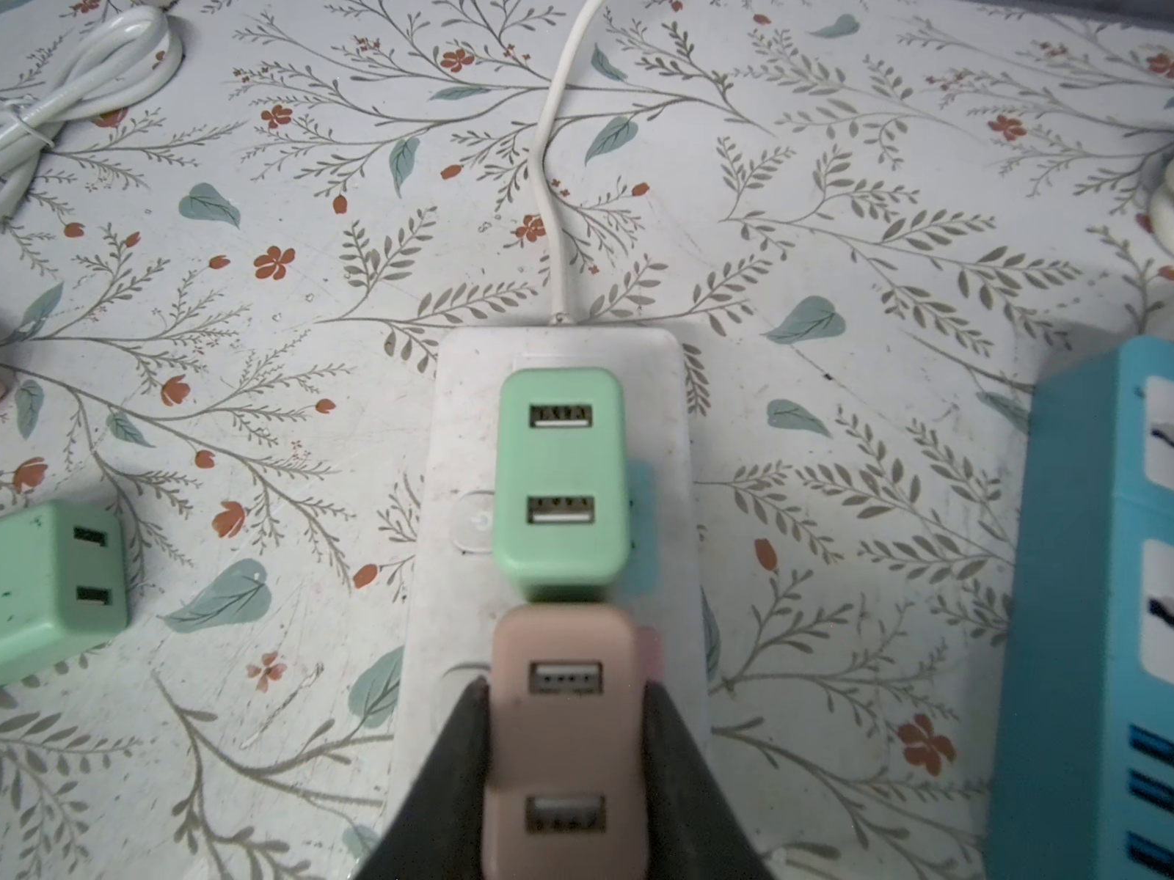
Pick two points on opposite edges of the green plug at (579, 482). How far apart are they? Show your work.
Actual span ≈ 2.5 cm
Opposite edges: (496, 484), (627, 482)
Span in the image = √((627 − 496)² + (484 − 482)²) = 131 px
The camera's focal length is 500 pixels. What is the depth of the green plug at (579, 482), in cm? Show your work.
Depth = focal length × actual span / span in the image = 500 × 2.5 / 131 = 9.5 cm
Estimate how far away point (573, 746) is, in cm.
8.0
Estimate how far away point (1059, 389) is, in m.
0.169
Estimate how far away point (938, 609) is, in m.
0.155
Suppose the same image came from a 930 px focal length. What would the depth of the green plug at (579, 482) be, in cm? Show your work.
Depth = focal length × actual span / span in the image = 930 × 2.5 / 131 = 17.7 cm
